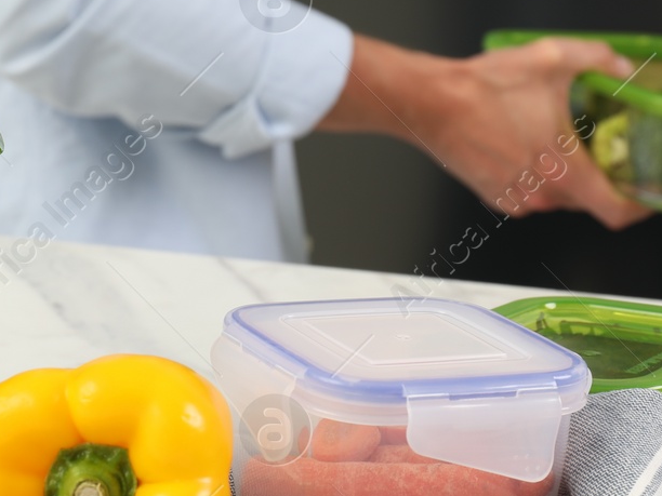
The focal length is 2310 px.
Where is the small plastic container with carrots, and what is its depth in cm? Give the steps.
Location: (391, 427)
Edge pixels: (238, 437), (581, 406)
Apparent span = √((581 - 238)² + (437 - 406)²) = 344 px
True span ≈ 10.4 cm
Distance from the camera = focal length × true span / apparent span = 2310 × 10.4 / 344 = 69.8 cm
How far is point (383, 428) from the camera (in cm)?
68.6
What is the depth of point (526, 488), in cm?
70.2
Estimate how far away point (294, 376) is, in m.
0.70
